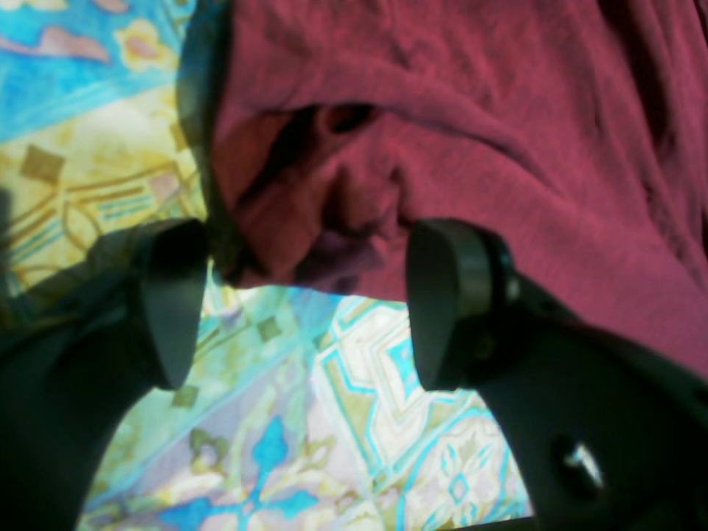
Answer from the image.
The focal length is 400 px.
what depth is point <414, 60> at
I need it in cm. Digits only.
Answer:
12.9
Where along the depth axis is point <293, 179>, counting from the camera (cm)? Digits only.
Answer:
11.2
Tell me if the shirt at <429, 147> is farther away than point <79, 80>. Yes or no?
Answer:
yes
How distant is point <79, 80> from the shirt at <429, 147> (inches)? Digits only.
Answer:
4.1
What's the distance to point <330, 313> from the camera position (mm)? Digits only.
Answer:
142
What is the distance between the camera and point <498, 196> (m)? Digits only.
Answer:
0.163
